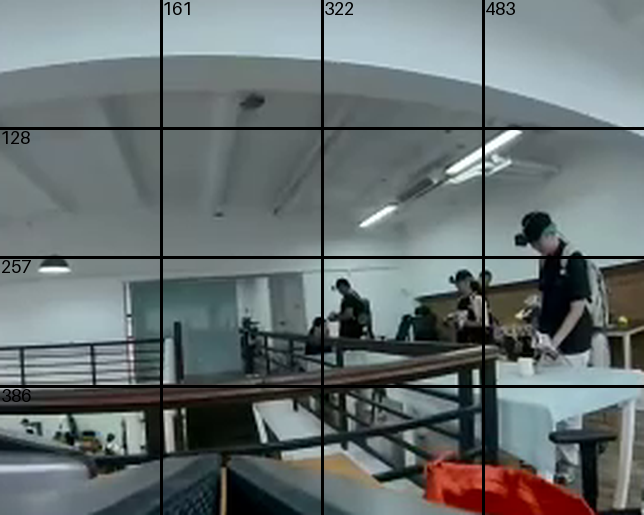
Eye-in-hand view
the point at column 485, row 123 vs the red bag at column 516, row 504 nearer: the red bag at column 516, row 504
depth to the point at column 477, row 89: 1.68 m
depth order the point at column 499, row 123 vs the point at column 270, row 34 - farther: the point at column 499, row 123
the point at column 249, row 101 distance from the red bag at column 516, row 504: 2.87 m
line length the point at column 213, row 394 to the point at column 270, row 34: 1.36 m
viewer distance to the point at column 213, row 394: 1.05 m
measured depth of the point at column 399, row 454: 2.36 m
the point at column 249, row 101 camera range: 2.68 m
